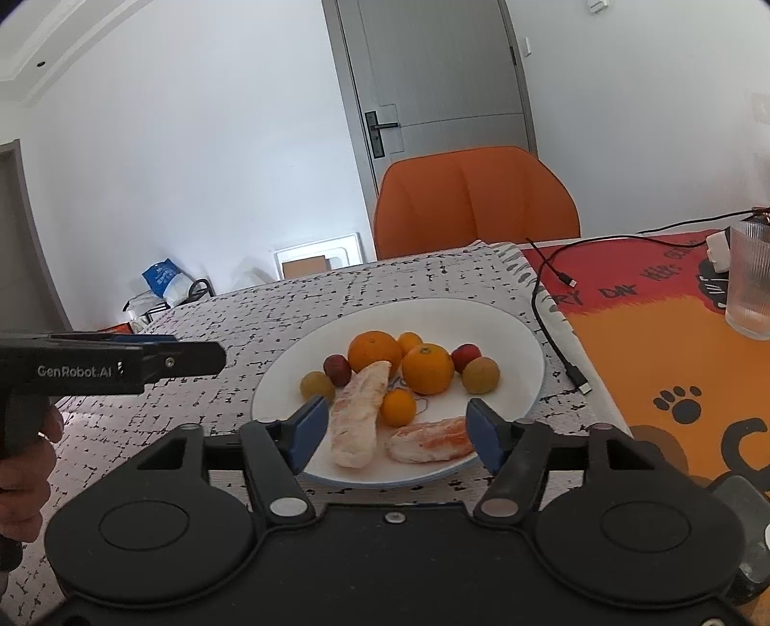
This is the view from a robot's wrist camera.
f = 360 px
[request] Size comparison in the real world: which is bigger, the small orange near (x=429, y=366) or the small brown fruit near (x=482, y=372)?
[reply] the small orange
[request] Please state how far the white plate near (x=447, y=322) has to travel left/right, up/down and forward/back, in directions relative to the camera, to get to the small brown fruit near (x=482, y=372). Round it.
[reply] right by 1 inch, down by 1 inch and back by 3 inches
